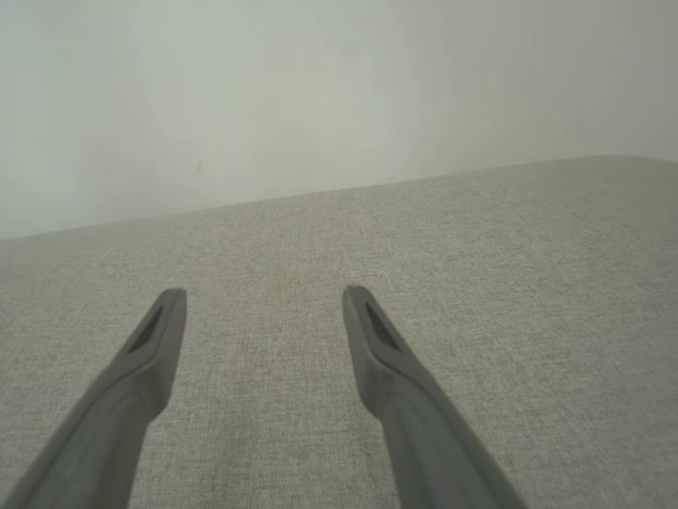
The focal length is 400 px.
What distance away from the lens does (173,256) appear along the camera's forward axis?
10.65 inches

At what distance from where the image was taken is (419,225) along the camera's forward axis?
0.29 metres

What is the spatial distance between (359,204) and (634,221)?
0.18 m

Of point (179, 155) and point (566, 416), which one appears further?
point (179, 155)

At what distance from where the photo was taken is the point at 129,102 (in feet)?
1.49

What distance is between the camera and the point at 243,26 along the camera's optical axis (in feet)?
1.44

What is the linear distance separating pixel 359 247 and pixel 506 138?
14.15 inches

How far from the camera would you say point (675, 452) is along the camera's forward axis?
14.0cm

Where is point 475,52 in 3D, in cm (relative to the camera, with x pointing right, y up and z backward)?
(15.0, 22.4, -48.4)

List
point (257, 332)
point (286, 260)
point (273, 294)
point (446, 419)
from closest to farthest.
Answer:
point (446, 419), point (257, 332), point (273, 294), point (286, 260)

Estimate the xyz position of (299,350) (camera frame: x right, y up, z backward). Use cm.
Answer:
(-1.8, -4.5, -18.2)

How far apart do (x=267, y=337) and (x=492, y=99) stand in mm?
444

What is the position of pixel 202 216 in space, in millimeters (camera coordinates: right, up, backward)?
(-123, 35, -348)

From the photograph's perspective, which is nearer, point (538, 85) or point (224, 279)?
point (224, 279)

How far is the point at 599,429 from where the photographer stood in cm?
14.7

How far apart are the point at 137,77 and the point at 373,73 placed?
272mm

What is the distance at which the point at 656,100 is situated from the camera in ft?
1.75

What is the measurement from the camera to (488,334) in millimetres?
189

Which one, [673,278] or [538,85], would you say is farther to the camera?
[538,85]

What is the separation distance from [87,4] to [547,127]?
549mm

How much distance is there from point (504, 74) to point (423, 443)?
522mm

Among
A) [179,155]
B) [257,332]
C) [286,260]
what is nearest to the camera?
[257,332]

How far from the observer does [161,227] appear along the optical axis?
328 millimetres
